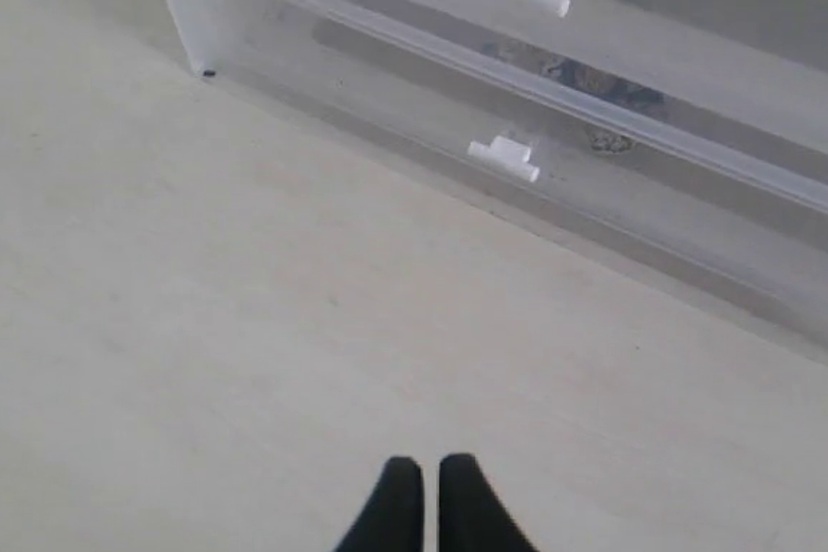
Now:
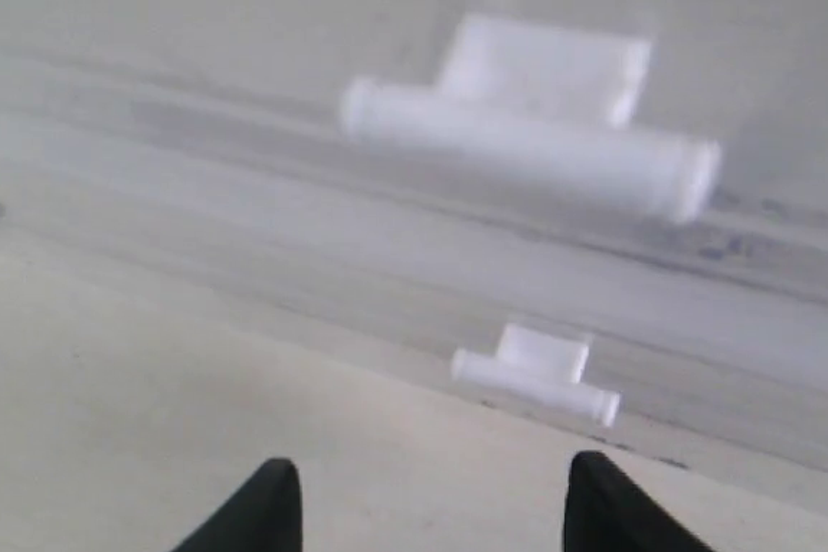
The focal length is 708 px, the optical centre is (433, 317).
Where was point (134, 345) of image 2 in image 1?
[289, 144]
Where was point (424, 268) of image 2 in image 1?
[476, 72]
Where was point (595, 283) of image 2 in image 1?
[538, 83]
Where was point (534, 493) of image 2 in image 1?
[486, 243]
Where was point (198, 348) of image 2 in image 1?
[325, 152]
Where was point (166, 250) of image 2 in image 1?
[316, 104]
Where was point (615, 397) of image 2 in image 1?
[536, 169]
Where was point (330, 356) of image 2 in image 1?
[396, 169]
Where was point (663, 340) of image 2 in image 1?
[556, 105]
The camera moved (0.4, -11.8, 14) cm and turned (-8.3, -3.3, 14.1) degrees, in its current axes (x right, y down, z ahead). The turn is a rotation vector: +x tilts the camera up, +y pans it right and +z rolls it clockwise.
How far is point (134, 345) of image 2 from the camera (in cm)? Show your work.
Same point in image 1: (289, 144)
Lens distortion: small
Corrected for the turn = (289, 144) rotated by (8.3, 3.3, -14.1) degrees = (274, 72)
Disparity in y = 72 − 345 = -273 px
Pixels from centre = 72 − 317 = -245 px
Depth = (focal length × move down − pixels from centre × move ahead) ÷ disparity = (708 × (-11.8) − (-245) × 14) ÷ (-273) = (-8354.4 − (-3430)) ÷ (-273) = -4924.4 ÷ (-273) = 18.0 cm
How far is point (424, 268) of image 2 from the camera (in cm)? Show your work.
Same point in image 1: (476, 72)
Lens distortion: small
Corrected for the turn = (476, 72) rotated by (8.3, 3.3, -14.1) degrees = (442, -58)
Disparity in y = -58 − 268 = -326 px
Pixels from centre = -58 − 317 = -375 px
Depth = (focal length × move down − pixels from centre × move ahead) ÷ disparity = (708 × (-11.8) − (-375) × 14) ÷ (-326) = (-8354.4 − (-5250)) ÷ (-326) = -3104.4 ÷ (-326) = 9.5 cm
